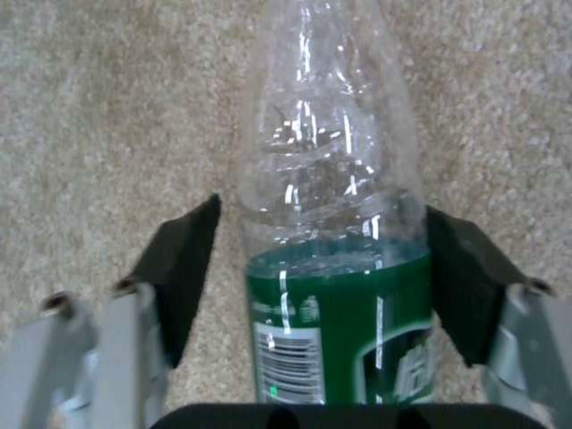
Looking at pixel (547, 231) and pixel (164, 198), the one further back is pixel (164, 198).
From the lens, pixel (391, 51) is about 12.5 centimetres away.
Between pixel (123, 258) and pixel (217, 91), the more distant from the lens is pixel (123, 258).
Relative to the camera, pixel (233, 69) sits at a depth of 14.8 centimetres.
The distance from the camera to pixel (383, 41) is 12.4 centimetres.
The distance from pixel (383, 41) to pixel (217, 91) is 8.3 centimetres.
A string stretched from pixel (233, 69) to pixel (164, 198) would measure 6.7 centimetres.
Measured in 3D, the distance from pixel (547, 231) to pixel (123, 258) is 21.7 centimetres.
